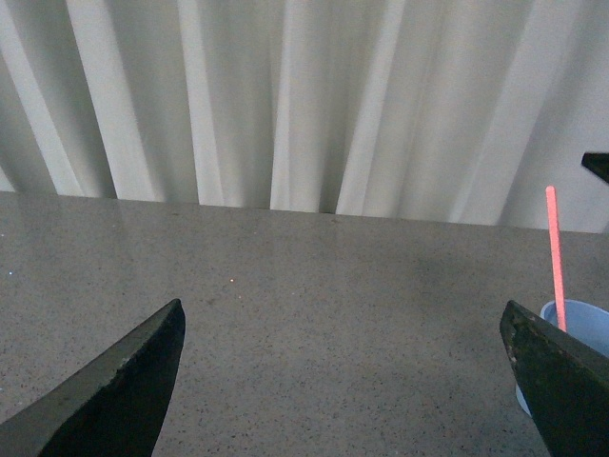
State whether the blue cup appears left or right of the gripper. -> Right
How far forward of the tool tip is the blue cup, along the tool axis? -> 184 millimetres
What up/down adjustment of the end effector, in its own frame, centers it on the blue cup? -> Down by 173 millimetres
